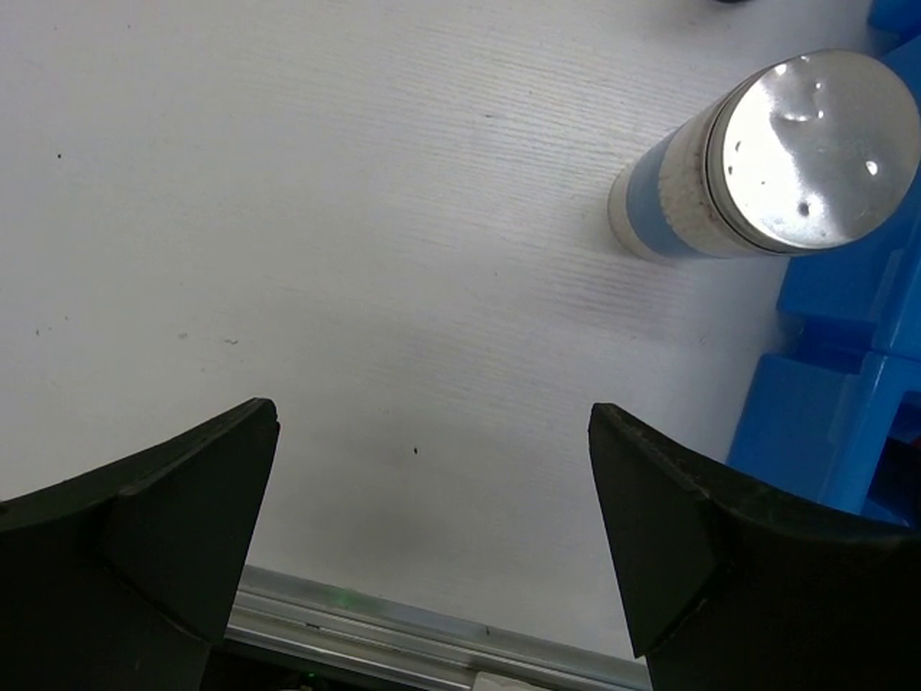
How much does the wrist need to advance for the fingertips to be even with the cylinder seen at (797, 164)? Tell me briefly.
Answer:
Roughly 0.065 m ahead of the tips.
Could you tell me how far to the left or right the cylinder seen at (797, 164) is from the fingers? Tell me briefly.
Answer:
Probably 0.107 m to the right.
